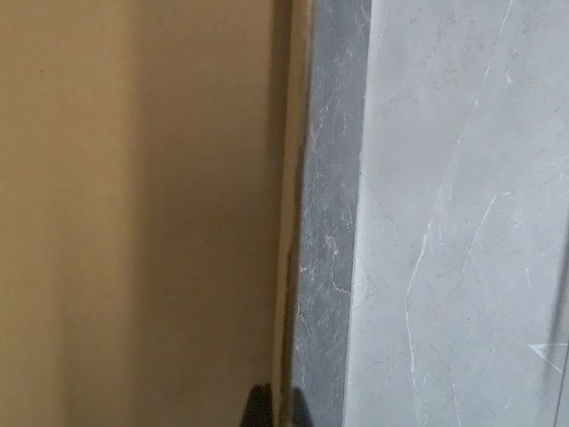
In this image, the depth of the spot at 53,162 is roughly 137 millimetres.
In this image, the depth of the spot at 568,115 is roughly 363 millimetres.
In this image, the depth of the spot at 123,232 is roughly 129 millimetres.
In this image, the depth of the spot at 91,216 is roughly 133 millimetres.
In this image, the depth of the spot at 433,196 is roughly 457 millimetres.
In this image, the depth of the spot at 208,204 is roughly 114 millimetres.
